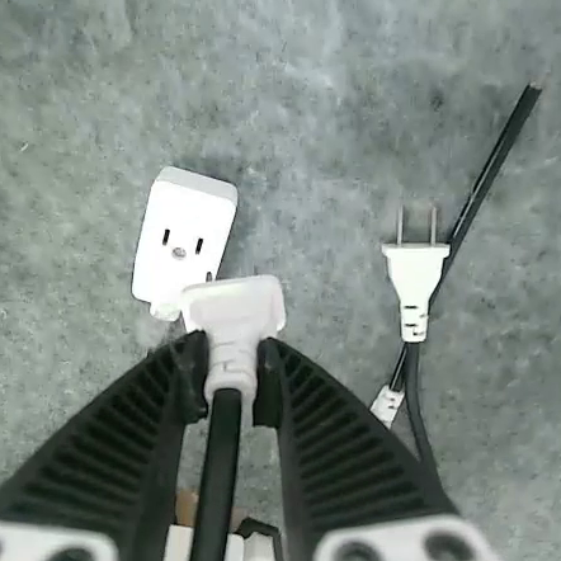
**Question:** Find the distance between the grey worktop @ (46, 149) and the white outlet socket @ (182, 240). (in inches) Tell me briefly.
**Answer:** The white outlet socket @ (182, 240) lies at a distance from the grey worktop @ (46, 149) of about 2.5in.

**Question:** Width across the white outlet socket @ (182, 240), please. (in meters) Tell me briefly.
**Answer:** In reality, the white outlet socket @ (182, 240) is 0.030m wide.

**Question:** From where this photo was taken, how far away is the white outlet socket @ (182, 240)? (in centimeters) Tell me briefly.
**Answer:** From where the picture was taken, the white outlet socket @ (182, 240) is about 20.4cm away.

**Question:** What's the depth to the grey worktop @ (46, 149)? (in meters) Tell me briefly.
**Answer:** Seen from the camera, the grey worktop @ (46, 149) lies at a depth of 0.213m.

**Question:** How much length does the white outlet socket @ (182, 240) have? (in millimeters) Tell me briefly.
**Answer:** The longest visible dimension of the white outlet socket @ (182, 240) is 59mm.

